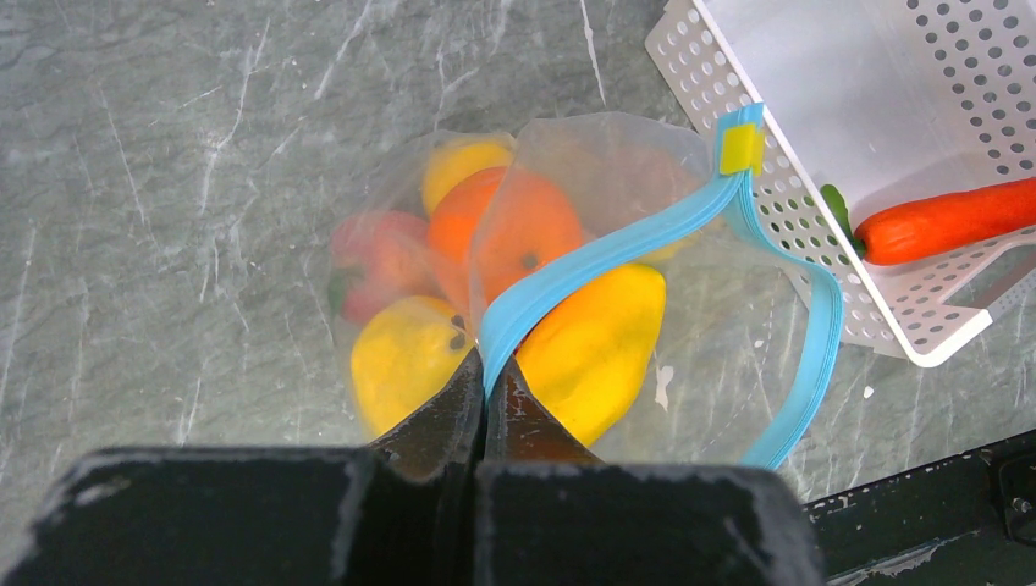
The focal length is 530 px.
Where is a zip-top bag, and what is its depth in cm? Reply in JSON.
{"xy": [745, 330], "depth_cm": 39.9}
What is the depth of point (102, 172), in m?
0.321
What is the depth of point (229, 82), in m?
0.333
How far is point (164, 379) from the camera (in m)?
0.329
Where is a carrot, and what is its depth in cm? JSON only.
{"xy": [942, 221], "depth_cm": 36.3}
